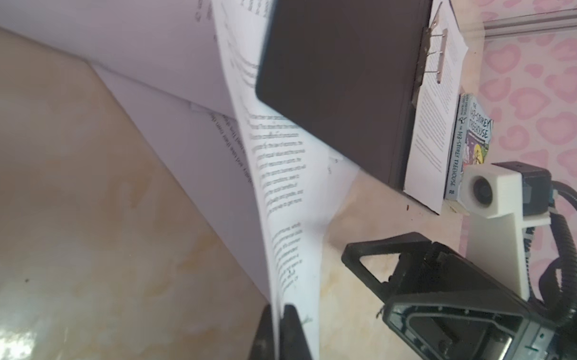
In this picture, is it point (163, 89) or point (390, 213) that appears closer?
point (163, 89)

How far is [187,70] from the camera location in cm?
14.8

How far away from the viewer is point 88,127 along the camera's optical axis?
120mm

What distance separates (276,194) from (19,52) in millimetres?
148

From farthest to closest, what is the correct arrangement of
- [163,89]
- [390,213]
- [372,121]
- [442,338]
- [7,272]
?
[390,213] > [372,121] > [442,338] > [163,89] > [7,272]

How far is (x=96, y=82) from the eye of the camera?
11.9 cm

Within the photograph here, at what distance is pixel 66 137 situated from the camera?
0.378 feet

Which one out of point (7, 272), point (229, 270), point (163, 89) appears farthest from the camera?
point (229, 270)

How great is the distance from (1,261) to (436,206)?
1.773ft

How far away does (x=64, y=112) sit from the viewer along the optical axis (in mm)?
113

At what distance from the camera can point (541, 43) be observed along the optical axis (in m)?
0.74

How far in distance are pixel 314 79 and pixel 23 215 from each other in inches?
7.15

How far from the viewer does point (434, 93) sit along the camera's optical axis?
0.47 meters

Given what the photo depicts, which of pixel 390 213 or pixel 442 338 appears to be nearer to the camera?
pixel 442 338

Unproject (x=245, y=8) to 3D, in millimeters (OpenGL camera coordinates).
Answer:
(-24, 90, -170)

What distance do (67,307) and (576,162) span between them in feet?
2.93

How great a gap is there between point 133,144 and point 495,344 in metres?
0.23

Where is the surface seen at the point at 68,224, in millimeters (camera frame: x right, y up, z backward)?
(-84, -16, -121)

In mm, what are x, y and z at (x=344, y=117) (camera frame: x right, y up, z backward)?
(46, 50, -269)

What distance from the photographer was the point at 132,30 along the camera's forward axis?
0.412 ft

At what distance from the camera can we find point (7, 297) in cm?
11.1

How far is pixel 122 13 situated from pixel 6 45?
4.1 cm

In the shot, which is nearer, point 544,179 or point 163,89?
point 163,89
